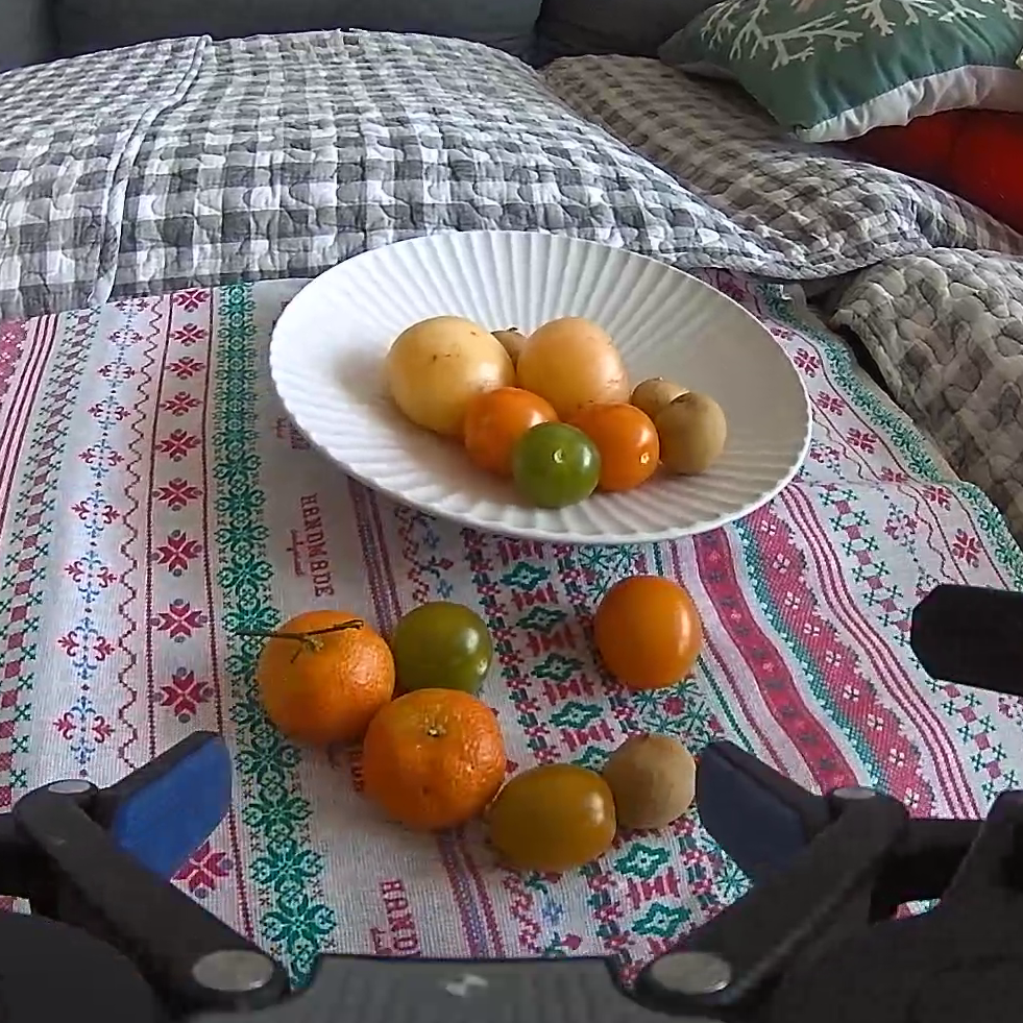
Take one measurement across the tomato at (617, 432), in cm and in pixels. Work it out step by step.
Actual size ≈ 2.9 cm
Opposite edges: (606, 404), (638, 484)
Size in pixels = √((638 − 606)² + (484 − 404)²) = 86 px
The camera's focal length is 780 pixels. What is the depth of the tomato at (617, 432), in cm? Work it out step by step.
Distance from the camera = focal length × actual size / size in pixels = 780 × 2.9 / 86 = 26.3 cm
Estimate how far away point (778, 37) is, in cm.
47.3
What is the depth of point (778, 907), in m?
0.067
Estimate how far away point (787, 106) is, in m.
0.455
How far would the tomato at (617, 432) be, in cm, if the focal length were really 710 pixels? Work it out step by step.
Distance from the camera = focal length × actual size / size in pixels = 710 × 2.9 / 86 = 23.9 cm
